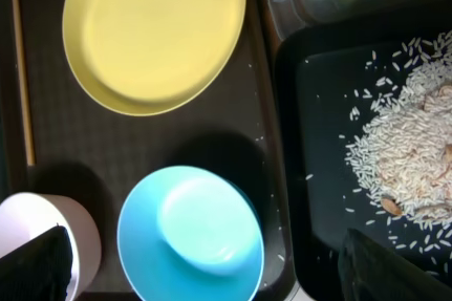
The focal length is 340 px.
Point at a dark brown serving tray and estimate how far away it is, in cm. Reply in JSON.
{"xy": [101, 148], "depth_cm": 34.0}
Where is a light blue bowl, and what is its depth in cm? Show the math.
Position in the image: (189, 229)
Endpoints: (117, 244), (262, 244)
Size in pixels = 262 − 117 = 145 px
Physical size ≈ 11.6 cm
Distance from the camera = focal length × physical size ÷ size in pixels = 340 × 11.6 ÷ 145 = 27.2 cm
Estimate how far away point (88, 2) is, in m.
0.337
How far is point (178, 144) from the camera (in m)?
0.307
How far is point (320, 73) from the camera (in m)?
0.262
